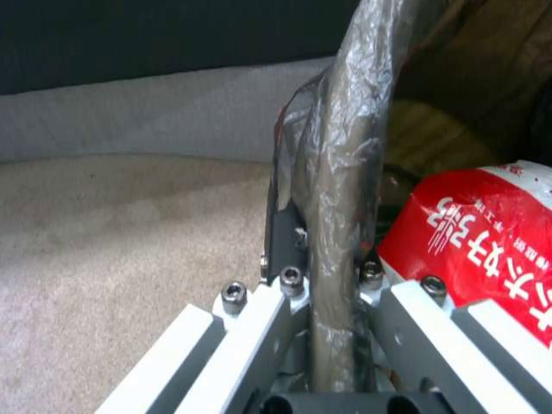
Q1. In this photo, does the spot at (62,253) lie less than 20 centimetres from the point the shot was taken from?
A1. no

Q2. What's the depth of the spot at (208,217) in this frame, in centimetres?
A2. 46.4 centimetres

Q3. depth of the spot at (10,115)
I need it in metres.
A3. 0.505 metres

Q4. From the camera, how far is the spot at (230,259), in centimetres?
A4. 41.7 centimetres

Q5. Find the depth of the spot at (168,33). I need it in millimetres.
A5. 385 millimetres

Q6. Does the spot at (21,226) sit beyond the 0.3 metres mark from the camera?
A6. yes

